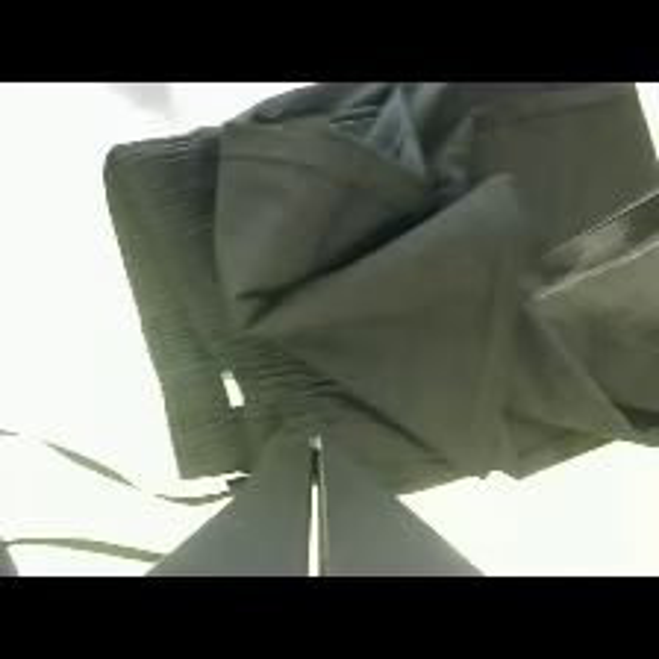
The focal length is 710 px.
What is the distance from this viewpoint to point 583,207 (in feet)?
1.372

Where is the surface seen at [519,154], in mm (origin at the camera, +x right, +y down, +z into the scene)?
(124, -110, 413)

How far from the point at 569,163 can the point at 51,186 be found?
29.5 centimetres

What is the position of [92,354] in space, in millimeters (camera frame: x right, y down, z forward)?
(-112, 7, 370)

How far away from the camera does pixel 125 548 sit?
0.365m

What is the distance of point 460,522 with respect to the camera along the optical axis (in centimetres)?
39.7

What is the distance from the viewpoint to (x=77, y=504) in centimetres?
36.5

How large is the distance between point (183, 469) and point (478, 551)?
172 mm

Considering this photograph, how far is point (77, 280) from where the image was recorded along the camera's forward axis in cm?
37.2

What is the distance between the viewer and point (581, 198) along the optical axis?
41.8 cm

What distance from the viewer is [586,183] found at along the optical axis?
420 millimetres

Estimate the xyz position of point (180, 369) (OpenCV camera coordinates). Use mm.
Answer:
(-65, 14, 362)

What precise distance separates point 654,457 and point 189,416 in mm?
275

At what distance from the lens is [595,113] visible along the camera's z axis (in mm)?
423

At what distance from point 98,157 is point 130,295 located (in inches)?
3.02

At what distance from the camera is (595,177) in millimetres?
421

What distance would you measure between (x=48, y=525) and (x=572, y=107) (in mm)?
377

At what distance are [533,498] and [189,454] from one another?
198mm
